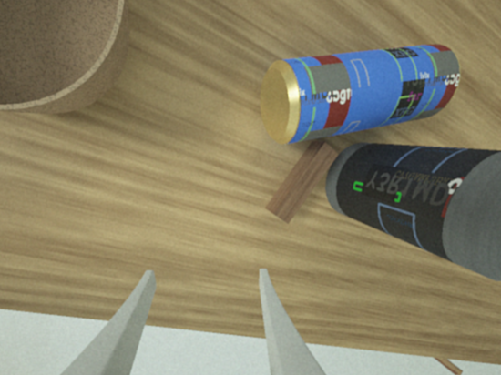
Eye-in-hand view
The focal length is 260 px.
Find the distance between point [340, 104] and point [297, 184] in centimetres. about 6.7 cm
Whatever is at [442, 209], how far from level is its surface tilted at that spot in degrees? about 89°
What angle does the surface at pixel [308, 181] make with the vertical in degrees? about 90°
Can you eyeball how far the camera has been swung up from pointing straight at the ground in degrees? about 24°
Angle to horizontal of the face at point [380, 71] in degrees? about 24°
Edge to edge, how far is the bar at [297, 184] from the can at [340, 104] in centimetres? about 0.6 cm
